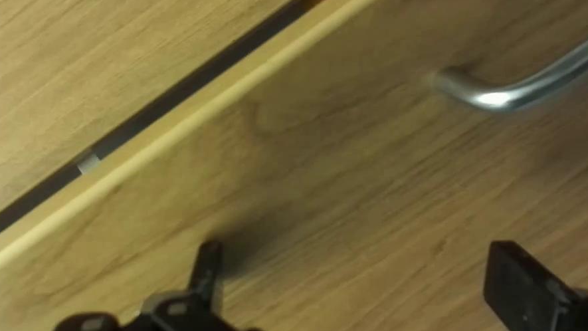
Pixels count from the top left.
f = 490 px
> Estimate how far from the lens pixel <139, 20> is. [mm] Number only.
342
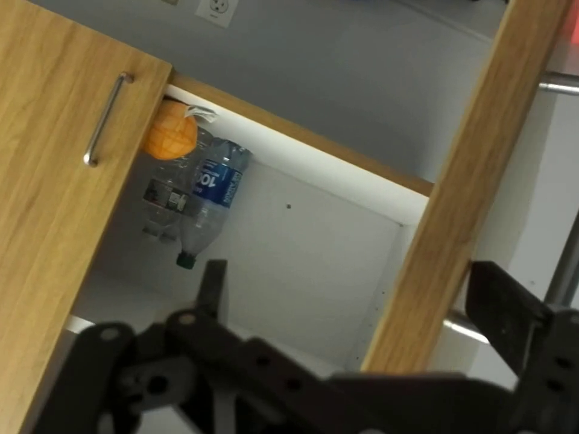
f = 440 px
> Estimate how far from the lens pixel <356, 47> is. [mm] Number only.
847
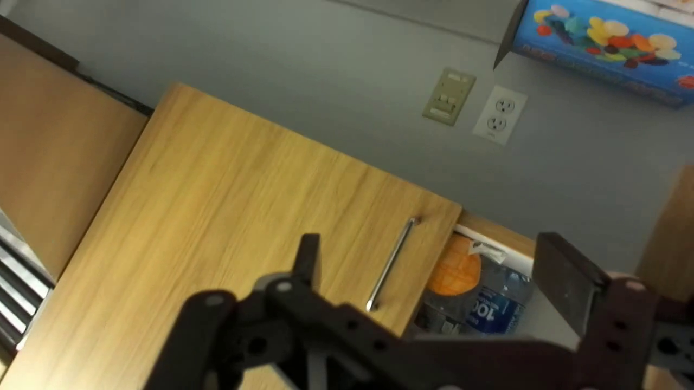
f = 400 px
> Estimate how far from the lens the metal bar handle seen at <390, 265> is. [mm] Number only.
417
